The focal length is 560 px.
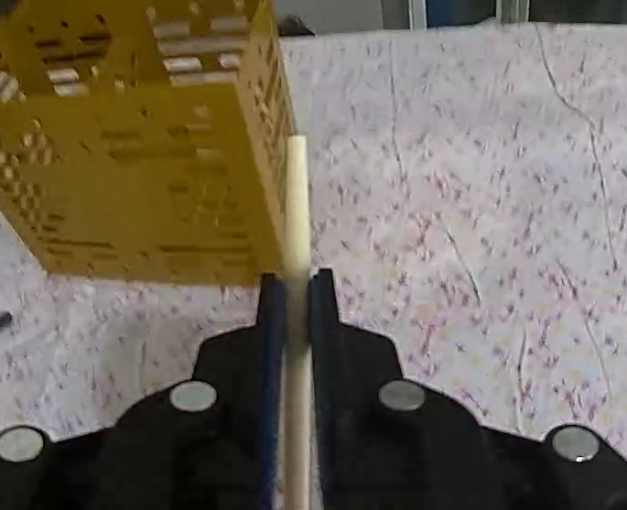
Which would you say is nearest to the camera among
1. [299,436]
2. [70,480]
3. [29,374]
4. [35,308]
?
[70,480]

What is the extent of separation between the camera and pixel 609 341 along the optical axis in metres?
0.24

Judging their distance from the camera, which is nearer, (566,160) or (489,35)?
(566,160)

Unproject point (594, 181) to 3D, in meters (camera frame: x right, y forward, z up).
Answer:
(0.160, 0.291, 0.035)

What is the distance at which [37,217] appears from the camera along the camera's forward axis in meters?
0.27

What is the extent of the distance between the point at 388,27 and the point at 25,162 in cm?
120.2

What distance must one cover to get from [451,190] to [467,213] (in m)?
0.02

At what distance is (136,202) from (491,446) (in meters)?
0.21

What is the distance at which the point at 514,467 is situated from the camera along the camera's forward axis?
0.07 meters

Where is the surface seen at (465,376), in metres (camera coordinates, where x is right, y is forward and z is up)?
(0.067, 0.244, -0.056)

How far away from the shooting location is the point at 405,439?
77mm

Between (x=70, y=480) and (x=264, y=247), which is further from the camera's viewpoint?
(x=264, y=247)

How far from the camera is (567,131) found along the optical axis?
0.31m

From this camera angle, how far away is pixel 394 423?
78 millimetres

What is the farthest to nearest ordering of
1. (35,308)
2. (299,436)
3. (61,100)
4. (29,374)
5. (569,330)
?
(35,308)
(29,374)
(569,330)
(61,100)
(299,436)

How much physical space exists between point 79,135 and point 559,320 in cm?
22.9

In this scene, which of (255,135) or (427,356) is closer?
(255,135)

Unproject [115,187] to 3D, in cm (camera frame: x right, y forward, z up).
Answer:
(-8.6, 23.5, 2.8)

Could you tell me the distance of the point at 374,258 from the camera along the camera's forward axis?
0.29m

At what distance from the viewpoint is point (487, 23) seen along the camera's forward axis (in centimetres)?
134.9

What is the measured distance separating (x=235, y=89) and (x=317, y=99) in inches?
7.27

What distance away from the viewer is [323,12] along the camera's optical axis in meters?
1.16

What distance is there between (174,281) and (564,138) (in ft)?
0.78
